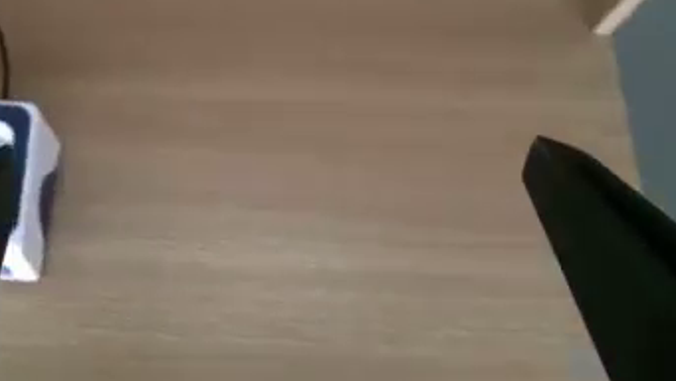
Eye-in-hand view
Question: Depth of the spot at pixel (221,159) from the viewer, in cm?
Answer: It's about 49cm away.

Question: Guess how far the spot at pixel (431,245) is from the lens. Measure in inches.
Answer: Looks like 20in.

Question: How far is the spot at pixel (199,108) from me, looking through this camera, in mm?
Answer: Depth: 500mm.

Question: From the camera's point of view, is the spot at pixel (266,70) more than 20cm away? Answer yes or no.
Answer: yes

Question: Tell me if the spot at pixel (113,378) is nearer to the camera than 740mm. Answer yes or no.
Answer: yes

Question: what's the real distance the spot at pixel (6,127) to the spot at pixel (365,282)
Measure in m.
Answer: My estimate is 0.27m.

